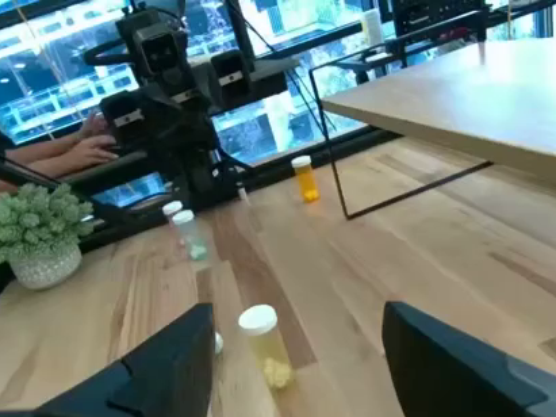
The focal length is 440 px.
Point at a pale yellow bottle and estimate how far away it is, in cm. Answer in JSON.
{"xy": [257, 320], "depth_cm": 30.4}
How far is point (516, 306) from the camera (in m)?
0.326
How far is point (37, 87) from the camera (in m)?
3.342
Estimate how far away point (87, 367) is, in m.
0.425
